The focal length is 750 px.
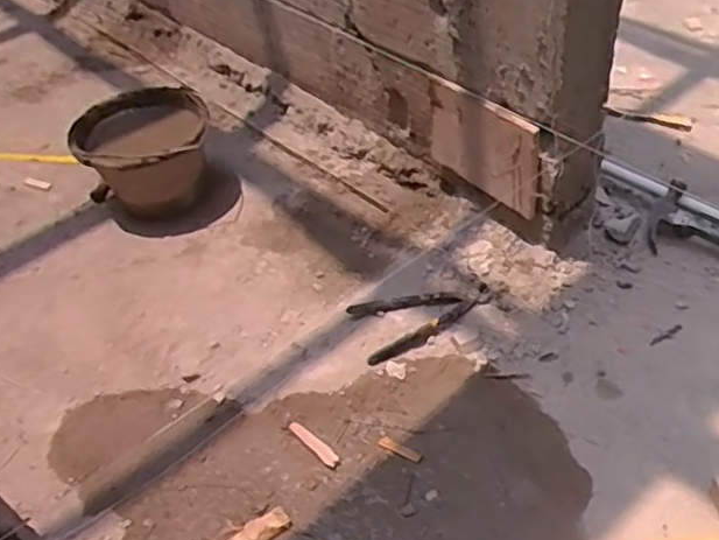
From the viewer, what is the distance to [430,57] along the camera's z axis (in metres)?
1.190

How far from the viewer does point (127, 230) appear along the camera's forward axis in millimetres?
1411

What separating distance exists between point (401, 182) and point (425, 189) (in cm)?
5.4

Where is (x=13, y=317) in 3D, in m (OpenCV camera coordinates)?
(-0.546, 0.080, 1.264)

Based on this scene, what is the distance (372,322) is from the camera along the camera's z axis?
3.708 ft

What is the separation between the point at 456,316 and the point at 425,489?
28.2 cm

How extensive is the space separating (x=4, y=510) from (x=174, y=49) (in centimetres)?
137.5

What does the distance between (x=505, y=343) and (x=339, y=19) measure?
642 millimetres

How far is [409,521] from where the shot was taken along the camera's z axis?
0.901m

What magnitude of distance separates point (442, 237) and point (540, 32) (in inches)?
15.19

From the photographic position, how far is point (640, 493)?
876mm

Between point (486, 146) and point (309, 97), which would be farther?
point (309, 97)

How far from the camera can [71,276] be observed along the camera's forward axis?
1.348m

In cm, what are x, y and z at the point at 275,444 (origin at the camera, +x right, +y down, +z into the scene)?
(-10.9, 23.3, 100.4)

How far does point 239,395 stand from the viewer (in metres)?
1.088

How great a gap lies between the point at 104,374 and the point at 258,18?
0.760 meters

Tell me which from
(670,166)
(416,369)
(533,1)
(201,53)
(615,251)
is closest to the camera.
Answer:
(533,1)

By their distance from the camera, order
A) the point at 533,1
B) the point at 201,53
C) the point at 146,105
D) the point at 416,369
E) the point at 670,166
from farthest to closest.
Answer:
the point at 201,53 → the point at 146,105 → the point at 670,166 → the point at 416,369 → the point at 533,1

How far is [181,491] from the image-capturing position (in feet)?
3.194

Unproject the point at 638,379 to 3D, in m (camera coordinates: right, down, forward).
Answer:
(0.387, 0.151, 1.000)

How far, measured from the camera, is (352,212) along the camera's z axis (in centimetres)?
137.8

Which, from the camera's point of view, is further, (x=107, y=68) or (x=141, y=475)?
(x=107, y=68)
